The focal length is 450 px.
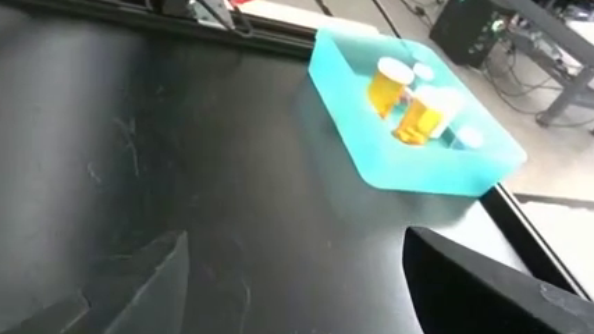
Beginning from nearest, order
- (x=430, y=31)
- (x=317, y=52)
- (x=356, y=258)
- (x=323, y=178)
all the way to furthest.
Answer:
(x=356, y=258), (x=323, y=178), (x=317, y=52), (x=430, y=31)

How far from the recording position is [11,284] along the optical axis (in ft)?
0.876

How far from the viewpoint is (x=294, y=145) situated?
1.607 ft

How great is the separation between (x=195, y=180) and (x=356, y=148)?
18.9 centimetres

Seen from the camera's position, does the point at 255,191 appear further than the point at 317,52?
No

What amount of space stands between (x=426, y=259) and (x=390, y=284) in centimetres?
30.3

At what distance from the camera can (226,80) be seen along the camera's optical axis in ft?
1.767

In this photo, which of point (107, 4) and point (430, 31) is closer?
point (107, 4)

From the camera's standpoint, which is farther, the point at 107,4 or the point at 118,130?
the point at 107,4

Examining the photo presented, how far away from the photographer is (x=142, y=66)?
1.633ft

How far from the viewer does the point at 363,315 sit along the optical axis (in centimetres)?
35.3

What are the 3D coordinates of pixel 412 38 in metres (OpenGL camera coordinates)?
(0.859, 0.965, -3.479)

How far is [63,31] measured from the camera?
49.4cm

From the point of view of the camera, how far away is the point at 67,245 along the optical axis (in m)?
0.300

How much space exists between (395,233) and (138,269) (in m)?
0.385

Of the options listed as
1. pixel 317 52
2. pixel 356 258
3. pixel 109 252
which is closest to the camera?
pixel 109 252

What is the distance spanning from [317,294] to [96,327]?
1.002 ft

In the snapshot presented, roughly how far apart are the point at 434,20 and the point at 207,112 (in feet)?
12.850

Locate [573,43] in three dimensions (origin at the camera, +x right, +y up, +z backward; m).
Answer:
(1.761, 0.785, -3.015)

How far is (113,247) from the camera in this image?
0.314 meters

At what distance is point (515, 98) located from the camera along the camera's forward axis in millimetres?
3356

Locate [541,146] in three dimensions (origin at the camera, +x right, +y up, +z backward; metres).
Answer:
(1.493, 0.122, -2.874)
